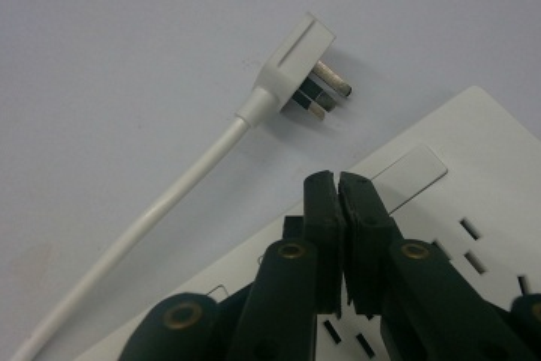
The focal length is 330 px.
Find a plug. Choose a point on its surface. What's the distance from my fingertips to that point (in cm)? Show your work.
Where the fingertips would meet: at (331, 199), depth ≈ 11.2 cm
Plug: at (283, 83), depth ≈ 13.0 cm
Forward = object depth - fingertip depth = 13.0 - 11.2 = 1.8 cm
Right of the fingertips ≈ -1.8 cm
Down from the fingertips ≈ -4.5 cm
Distance = √(forward² + right² + down²) = √(1.8² + (-1.8)² + (-4.5)²) = 5.2 cm
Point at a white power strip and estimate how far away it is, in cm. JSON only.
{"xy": [483, 194], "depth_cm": 11.1}
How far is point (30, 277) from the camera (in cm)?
15.0
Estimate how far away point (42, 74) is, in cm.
19.3
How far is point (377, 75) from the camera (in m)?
0.16
